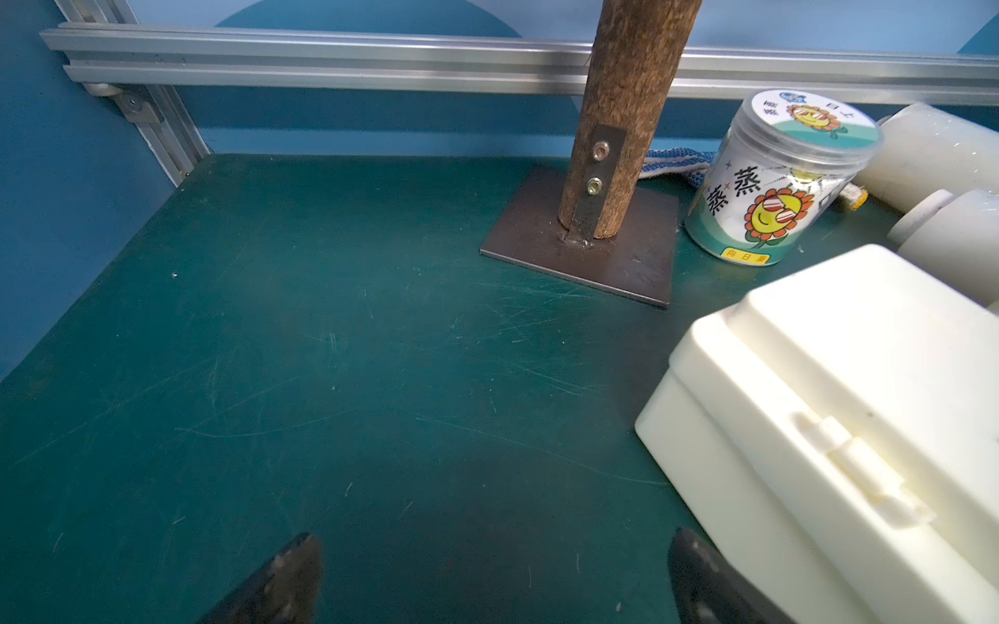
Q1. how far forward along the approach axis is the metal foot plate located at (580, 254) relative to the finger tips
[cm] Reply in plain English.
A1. 19.6 cm more.

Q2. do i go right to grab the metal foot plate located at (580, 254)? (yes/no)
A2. yes

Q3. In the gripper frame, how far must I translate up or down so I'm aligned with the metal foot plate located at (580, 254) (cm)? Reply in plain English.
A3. Target offset 2.3 cm up.

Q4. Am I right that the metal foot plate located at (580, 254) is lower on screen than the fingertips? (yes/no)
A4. No.

